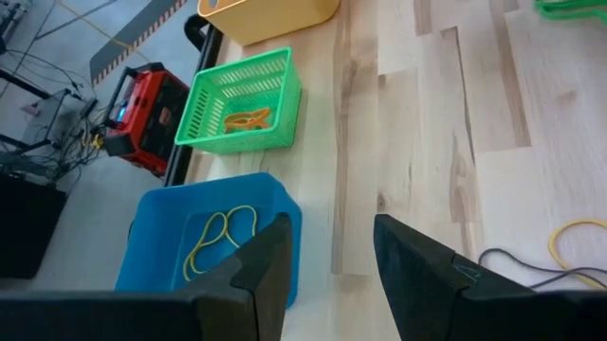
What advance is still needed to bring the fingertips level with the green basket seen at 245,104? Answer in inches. around 13.5 inches
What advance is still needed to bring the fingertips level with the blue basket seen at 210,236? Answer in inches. around 8.8 inches
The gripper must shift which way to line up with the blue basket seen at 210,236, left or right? left
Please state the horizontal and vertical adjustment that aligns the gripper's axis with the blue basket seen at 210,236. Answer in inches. left 5.0 inches / down 5.5 inches
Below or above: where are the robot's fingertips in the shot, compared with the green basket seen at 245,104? below
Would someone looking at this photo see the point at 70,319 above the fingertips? no
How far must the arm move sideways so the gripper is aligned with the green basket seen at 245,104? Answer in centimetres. left 9.7 centimetres
